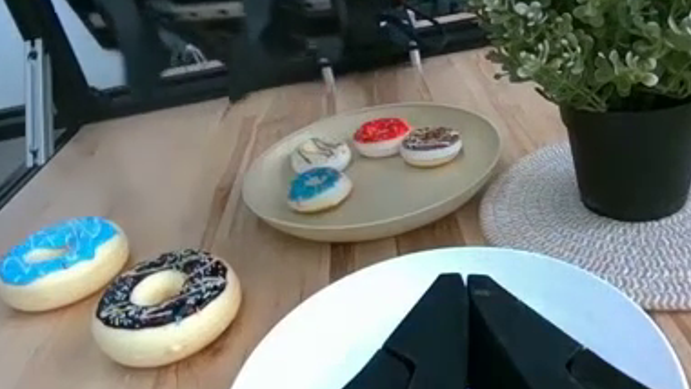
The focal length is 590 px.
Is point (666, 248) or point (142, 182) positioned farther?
point (142, 182)

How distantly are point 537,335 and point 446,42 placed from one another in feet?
2.323

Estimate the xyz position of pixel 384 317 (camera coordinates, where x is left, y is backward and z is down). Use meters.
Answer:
(-0.021, -0.312, 0.065)

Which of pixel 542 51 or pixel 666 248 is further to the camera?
pixel 666 248

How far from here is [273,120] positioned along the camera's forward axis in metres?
0.650

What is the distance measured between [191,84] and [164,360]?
1.631ft

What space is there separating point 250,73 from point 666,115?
55.3cm

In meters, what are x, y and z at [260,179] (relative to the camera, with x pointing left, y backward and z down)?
(0.064, -0.474, -0.012)

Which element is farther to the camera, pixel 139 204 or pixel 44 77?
pixel 44 77

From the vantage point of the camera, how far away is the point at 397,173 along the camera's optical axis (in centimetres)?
46.4

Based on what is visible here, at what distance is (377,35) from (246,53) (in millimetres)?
374

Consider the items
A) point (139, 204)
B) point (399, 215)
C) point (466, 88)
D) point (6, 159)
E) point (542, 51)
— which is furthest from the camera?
point (6, 159)

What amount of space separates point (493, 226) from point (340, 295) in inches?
4.59

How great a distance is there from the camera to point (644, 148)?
0.304 metres

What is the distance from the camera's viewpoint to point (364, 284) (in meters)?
0.321

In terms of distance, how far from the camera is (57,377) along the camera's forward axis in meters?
0.351

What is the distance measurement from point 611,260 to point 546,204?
0.071 meters

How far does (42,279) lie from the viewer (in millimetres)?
401

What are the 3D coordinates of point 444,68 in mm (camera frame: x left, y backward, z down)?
(-117, -682, -147)

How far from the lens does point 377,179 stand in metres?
0.466

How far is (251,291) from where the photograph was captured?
0.382 m

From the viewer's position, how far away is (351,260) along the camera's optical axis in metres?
0.386

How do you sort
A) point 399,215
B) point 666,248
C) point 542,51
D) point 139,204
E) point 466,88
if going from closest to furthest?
point 542,51
point 666,248
point 399,215
point 139,204
point 466,88
